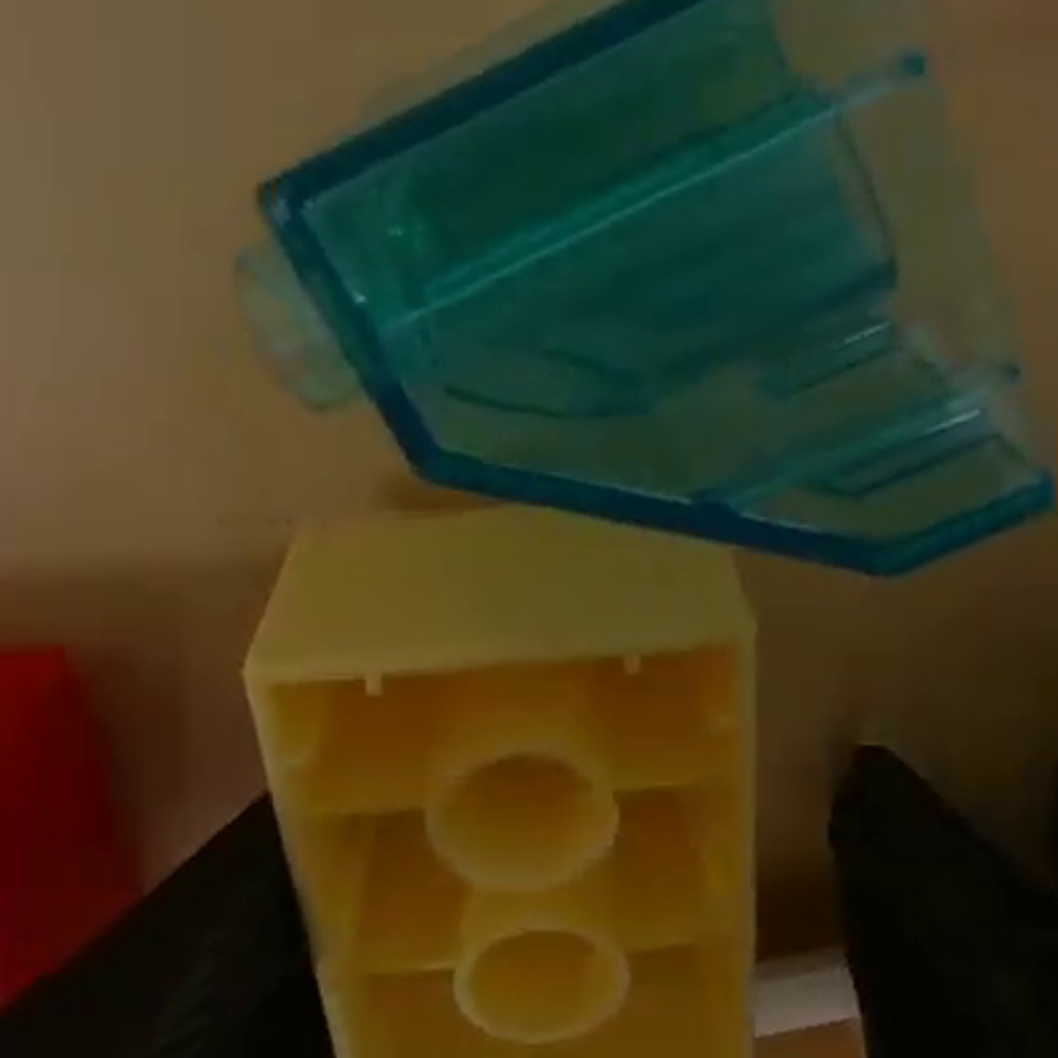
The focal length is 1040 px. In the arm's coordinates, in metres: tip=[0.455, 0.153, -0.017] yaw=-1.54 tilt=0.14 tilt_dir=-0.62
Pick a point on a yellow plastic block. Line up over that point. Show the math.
Yellow plastic block: pixel (521, 780)
Going straight down, the gripper lands at: (595, 807)
Offset right in the image ≈ -0.007 m
Offset up in the image ≈ 0.016 m
Image right, in the arm's axes = (cos(yaw), sin(yaw)) = (cos(-1.54), sin(-1.54)) = (0.031, -1.000)
Image up, in the arm's axes = (-sin(yaw), cos(yaw)) = (1.000, 0.031)
Move = offset right · image right + offset up · image up = -0.007 · (0.031, -1.000) + 0.016 · (1.000, 0.031) = (0.016, 0.007) m
New position = tip + move = (0.455, 0.153) + (0.016, 0.007) = (0.471, 0.160) m
Distance to move = √(0.016² + 0.007²) = 0.017 m
Lined up already (within 0.02 m)? 0.017 < 0.02, so yes
